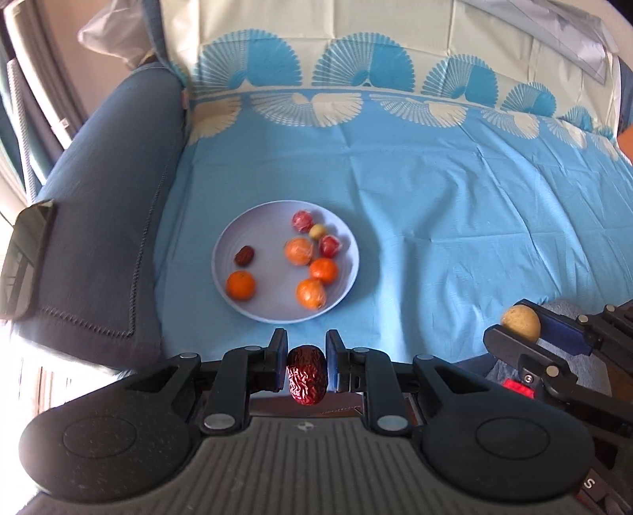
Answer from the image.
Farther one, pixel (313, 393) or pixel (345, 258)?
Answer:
Pixel (345, 258).
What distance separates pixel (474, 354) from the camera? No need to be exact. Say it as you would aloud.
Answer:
Three hundred thirty-eight millimetres.
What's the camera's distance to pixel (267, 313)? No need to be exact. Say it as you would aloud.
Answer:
Three hundred sixty-five millimetres.
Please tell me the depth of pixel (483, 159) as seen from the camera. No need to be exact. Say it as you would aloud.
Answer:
Five hundred forty-nine millimetres.
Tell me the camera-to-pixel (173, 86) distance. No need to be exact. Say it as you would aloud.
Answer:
Five hundred thirty-one millimetres.
